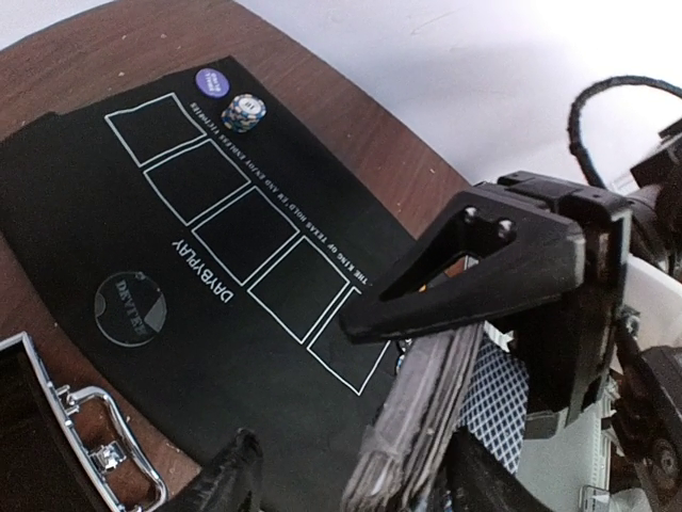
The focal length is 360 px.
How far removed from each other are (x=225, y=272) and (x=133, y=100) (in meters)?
0.221

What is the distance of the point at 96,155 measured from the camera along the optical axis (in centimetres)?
26.7

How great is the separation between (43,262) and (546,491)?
0.692 meters

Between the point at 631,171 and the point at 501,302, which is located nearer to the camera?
the point at 501,302

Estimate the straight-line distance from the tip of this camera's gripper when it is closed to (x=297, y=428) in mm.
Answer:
218

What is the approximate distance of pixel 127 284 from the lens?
0.252 m

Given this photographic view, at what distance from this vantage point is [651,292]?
95 mm

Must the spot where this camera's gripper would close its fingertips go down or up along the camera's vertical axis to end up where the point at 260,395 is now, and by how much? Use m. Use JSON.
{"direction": "down", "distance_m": 0.056}

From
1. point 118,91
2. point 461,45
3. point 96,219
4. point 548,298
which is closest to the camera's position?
point 548,298

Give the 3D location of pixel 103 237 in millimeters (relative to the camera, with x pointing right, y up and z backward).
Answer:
(-209, 24, -253)

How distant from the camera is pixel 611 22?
391 mm

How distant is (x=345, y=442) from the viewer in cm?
30.6

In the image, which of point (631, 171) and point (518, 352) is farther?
point (631, 171)

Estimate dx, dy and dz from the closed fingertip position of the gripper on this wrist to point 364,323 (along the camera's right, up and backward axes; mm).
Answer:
(3, 34, -20)

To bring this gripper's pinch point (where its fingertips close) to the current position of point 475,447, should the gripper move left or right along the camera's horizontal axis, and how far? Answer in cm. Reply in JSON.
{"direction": "right", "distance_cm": 3.0}

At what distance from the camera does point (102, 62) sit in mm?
319

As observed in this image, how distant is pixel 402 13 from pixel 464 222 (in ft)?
1.871

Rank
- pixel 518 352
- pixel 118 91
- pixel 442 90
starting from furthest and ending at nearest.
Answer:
pixel 442 90, pixel 118 91, pixel 518 352

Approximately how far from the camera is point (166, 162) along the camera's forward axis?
0.317 metres

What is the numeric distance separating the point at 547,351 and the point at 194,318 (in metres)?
0.260

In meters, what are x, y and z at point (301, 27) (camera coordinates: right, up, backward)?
(-0.096, 0.457, -0.580)

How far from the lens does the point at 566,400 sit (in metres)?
0.120

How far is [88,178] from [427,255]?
0.301 meters

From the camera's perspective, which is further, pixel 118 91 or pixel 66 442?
pixel 118 91

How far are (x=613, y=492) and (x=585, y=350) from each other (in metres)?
0.923

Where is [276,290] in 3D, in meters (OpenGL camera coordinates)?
(-0.071, -0.023, -0.337)

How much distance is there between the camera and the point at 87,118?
0.268 m
